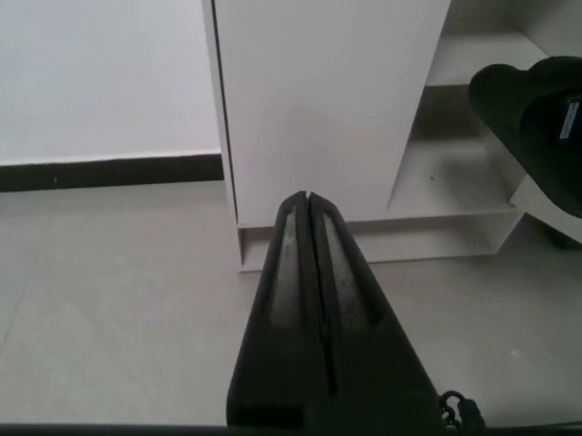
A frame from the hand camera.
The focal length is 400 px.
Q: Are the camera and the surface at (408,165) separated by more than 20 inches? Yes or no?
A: Yes
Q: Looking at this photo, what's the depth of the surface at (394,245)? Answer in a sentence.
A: From the viewpoint of this photo, the surface at (394,245) is 26.9 inches away.
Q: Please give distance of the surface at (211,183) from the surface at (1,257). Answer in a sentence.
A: The 3D distance between the surface at (211,183) and the surface at (1,257) comes to 14.7 inches.
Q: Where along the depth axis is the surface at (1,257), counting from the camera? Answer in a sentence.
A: The distance between the lens and the surface at (1,257) is 24.7 inches.
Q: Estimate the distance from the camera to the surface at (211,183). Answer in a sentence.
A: Seen from the camera, the surface at (211,183) lies at a depth of 29.1 inches.
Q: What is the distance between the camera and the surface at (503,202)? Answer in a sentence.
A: The camera depth at the surface at (503,202) is 23.6 inches.
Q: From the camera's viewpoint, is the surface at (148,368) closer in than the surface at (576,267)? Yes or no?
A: Yes
